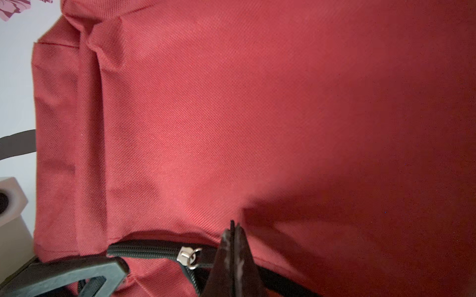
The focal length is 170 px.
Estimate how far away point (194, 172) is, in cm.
10.7
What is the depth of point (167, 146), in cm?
11.0
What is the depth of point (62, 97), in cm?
13.1
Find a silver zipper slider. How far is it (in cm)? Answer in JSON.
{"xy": [187, 254], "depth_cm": 10.9}
